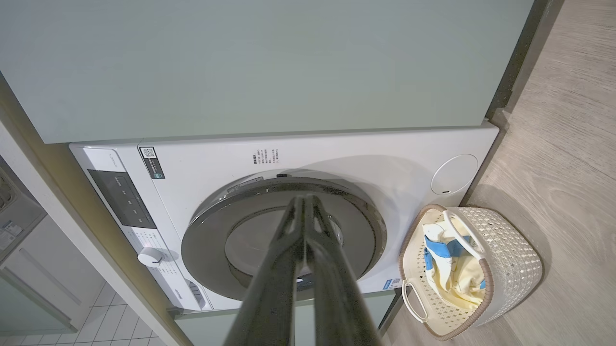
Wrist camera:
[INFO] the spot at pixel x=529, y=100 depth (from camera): 17.3 in
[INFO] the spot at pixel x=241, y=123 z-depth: 15.2 in
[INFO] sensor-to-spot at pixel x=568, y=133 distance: 14.8 in
